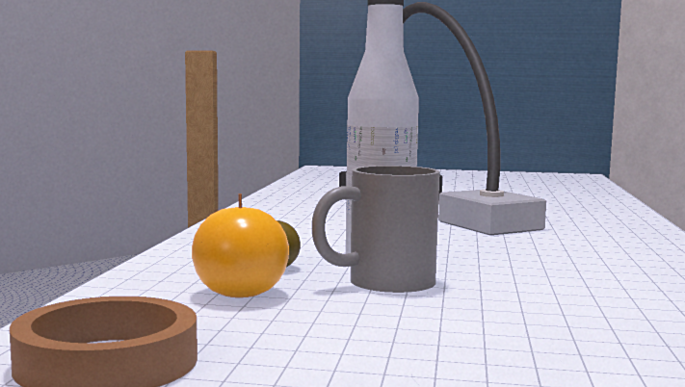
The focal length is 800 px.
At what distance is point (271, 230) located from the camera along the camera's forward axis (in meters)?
0.55

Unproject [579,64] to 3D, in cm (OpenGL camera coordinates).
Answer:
(39.0, 21.3, -133.2)

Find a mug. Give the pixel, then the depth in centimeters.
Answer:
(386, 227), 57.8 centimeters

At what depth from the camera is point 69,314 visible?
1.482ft

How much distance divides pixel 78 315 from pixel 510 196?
51.3cm

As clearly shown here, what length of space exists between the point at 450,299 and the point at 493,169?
31.6 centimetres

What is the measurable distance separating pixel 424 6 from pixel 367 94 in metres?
0.38

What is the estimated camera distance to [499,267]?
669 millimetres

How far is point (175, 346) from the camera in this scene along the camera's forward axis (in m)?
0.40

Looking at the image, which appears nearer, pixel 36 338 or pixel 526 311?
pixel 36 338

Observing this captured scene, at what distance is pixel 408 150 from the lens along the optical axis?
2.180 ft

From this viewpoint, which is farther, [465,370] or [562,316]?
[562,316]

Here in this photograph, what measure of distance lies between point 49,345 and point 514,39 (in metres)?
1.10

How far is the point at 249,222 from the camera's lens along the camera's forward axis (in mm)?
540

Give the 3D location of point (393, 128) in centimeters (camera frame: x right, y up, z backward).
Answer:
(4.2, 5.3, -65.5)

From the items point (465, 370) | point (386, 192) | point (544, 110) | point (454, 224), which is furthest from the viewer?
point (544, 110)

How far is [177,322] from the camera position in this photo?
42.3 cm

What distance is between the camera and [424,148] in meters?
1.39
